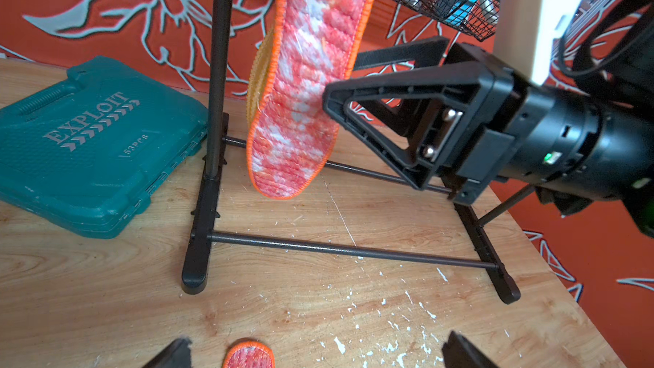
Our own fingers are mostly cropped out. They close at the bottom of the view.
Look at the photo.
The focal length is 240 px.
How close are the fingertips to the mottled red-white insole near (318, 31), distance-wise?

15.9cm.

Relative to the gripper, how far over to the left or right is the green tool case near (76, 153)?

26.7cm left.

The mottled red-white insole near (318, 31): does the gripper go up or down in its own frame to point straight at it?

Up.

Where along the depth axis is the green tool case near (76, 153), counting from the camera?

28.0cm.

